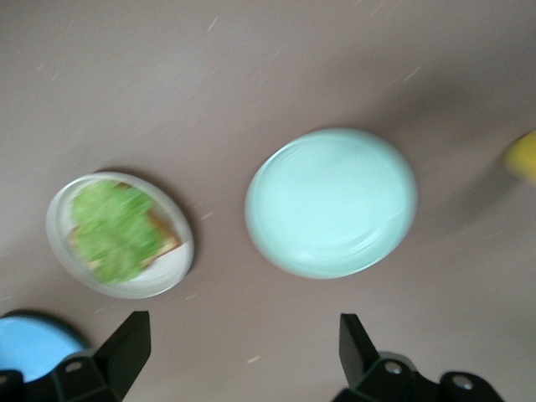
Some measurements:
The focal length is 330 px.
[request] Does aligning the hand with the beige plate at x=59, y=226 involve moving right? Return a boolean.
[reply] False
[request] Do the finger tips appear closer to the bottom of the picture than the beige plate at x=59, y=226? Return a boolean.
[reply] True
